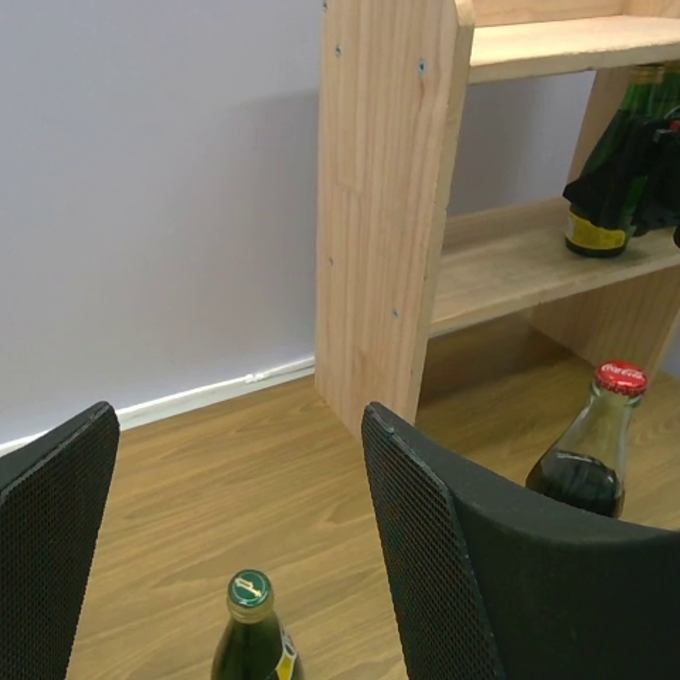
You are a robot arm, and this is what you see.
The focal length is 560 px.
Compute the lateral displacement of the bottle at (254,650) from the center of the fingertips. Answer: right 0.003 m
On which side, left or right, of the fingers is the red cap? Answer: right
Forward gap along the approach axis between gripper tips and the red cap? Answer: 0.112 m
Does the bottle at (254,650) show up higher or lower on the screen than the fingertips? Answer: lower
